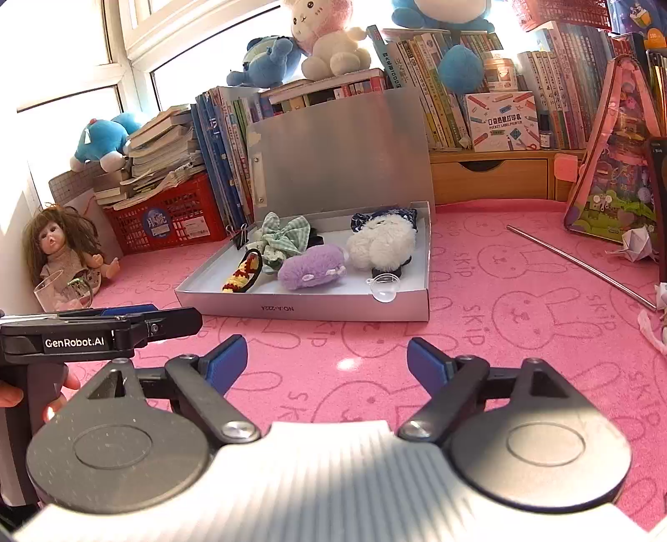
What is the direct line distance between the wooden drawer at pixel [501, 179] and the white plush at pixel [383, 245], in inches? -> about 10.5 inches
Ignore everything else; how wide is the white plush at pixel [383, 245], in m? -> about 0.081 metres
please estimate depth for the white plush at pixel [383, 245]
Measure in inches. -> about 13.0 inches
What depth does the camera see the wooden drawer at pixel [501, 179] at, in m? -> about 0.433 metres
